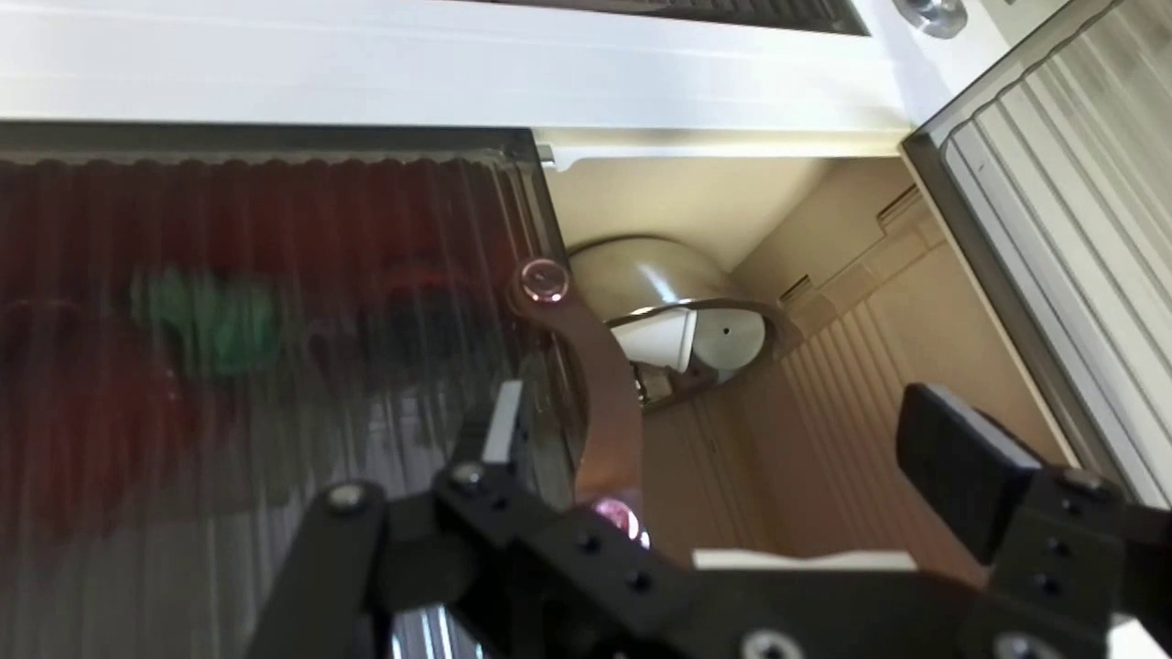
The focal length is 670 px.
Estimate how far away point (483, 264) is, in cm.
22.8
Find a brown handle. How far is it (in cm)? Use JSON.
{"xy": [547, 303], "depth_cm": 22.0}
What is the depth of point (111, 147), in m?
0.204
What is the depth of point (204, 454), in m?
0.176
